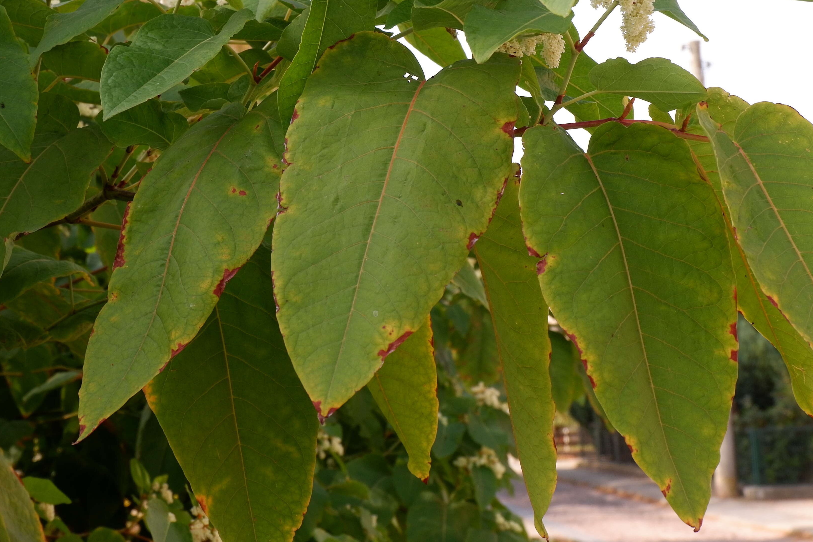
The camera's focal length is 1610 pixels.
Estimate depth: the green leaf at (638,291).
895 millimeters
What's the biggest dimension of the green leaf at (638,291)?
227 millimeters
